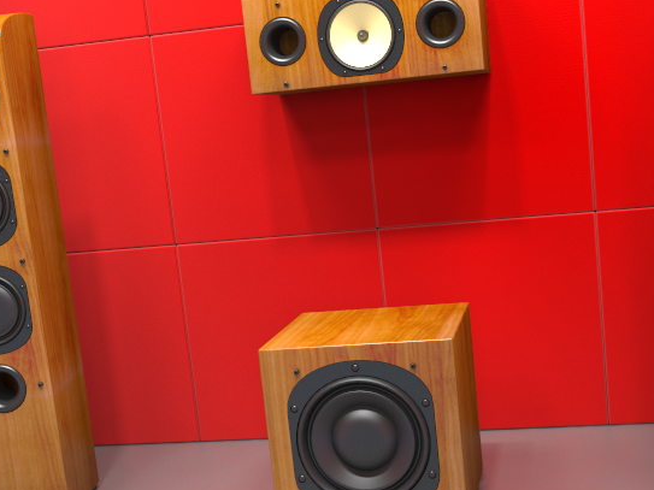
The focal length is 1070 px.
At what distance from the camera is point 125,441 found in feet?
8.91

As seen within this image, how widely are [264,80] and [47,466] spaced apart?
92 cm

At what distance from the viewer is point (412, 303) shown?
98.8 inches

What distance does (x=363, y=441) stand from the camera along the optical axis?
1.93m

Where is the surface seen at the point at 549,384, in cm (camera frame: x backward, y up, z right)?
(-247, -33, 52)

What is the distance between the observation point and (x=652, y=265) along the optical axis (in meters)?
2.38

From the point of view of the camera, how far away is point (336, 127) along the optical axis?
2493mm

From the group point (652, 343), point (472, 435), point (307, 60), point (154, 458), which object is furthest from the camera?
point (154, 458)

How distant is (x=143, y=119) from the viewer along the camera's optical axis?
259cm

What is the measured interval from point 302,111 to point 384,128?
197mm

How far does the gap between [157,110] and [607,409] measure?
128 cm

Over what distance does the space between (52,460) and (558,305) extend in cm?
116

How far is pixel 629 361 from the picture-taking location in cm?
242

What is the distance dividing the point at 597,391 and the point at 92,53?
1.44 metres

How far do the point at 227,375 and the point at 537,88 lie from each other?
1011 millimetres

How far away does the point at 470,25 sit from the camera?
2172 millimetres

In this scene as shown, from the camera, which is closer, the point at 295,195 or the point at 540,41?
the point at 540,41

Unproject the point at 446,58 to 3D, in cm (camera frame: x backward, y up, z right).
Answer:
(-219, 38, 24)

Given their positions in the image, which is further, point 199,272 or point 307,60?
point 199,272

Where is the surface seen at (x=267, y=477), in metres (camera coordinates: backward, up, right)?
(-2.34, -0.51, -0.13)

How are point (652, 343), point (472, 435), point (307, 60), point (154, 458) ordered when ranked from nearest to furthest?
point (472, 435), point (307, 60), point (652, 343), point (154, 458)

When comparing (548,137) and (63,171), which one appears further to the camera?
(63,171)

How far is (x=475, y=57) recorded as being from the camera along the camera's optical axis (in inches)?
85.8
